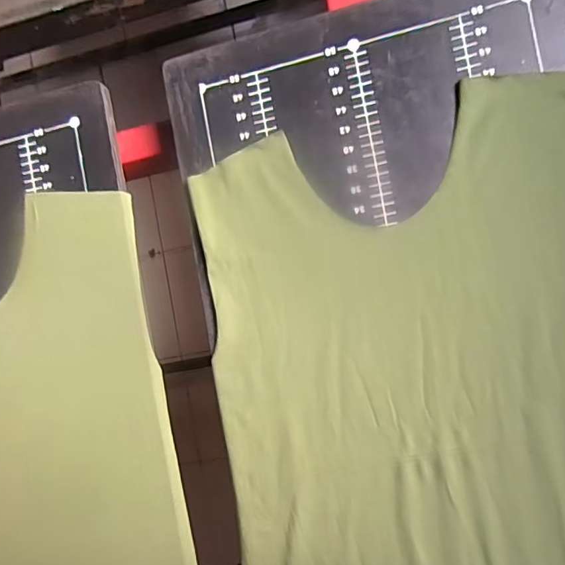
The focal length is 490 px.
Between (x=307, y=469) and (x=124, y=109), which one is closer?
(x=307, y=469)

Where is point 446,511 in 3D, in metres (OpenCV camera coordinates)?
(0.155, 0.218, 0.449)

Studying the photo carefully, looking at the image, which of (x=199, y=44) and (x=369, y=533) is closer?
(x=369, y=533)

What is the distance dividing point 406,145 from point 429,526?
1.198 ft

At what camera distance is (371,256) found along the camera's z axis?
1.575 ft

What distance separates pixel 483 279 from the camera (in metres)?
0.46

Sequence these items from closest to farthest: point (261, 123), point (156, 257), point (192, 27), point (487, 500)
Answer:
point (487, 500) → point (261, 123) → point (156, 257) → point (192, 27)

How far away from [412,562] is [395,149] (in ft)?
1.30

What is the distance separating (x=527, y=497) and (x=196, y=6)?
1377 mm

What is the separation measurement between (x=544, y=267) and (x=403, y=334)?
0.14 m

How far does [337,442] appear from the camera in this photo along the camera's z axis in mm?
471

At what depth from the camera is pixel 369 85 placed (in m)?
0.49

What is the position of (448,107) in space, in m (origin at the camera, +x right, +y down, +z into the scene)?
(0.155, -0.162, 0.478)

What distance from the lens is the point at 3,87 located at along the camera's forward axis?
1340 millimetres

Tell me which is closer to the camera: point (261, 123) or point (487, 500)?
point (487, 500)

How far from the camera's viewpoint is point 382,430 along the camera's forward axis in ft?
1.53

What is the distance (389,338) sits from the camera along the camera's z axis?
0.47m

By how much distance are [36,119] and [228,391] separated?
14.88 inches

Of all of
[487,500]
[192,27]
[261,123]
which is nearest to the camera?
[487,500]

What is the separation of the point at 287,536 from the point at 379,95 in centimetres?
44.5

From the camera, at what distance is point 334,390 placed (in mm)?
475

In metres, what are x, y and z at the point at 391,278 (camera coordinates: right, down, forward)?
(0.104, -0.002, 0.475)

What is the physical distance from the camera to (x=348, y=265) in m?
0.48
